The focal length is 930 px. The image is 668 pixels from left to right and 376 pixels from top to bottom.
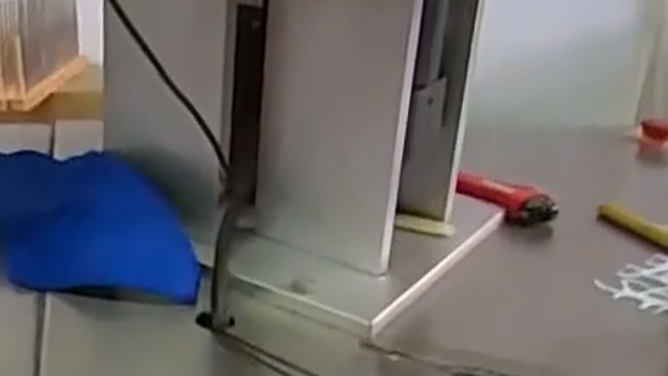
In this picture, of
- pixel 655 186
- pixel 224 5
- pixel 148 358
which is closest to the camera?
pixel 148 358

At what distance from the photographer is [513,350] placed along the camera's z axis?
0.575 m

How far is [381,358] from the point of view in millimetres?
552

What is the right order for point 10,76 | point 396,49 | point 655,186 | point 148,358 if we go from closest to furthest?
point 148,358 < point 396,49 < point 655,186 < point 10,76

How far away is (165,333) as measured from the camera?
559 millimetres

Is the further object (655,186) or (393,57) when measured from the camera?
(655,186)

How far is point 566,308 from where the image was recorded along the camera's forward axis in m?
0.641

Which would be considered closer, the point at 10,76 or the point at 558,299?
the point at 558,299

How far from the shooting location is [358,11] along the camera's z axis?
59.7 centimetres

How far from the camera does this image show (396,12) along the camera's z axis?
0.583 m

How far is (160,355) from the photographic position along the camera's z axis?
53.5 cm

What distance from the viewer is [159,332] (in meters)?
0.560

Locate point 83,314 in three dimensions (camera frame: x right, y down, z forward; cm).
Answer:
(-15.8, 8.0, 57.8)

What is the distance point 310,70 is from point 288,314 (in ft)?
0.548

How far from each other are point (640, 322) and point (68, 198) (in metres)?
0.401

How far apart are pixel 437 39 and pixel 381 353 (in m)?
0.212

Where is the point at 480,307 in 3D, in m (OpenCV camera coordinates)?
(0.098, 0.080, 0.623)

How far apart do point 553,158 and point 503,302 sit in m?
0.428

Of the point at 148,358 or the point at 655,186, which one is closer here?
the point at 148,358

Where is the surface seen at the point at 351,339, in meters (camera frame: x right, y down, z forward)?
(0.010, 0.092, 0.559)

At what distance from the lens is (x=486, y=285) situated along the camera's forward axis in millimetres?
660

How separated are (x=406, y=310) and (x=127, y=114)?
0.755 ft

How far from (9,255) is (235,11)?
22.8 centimetres
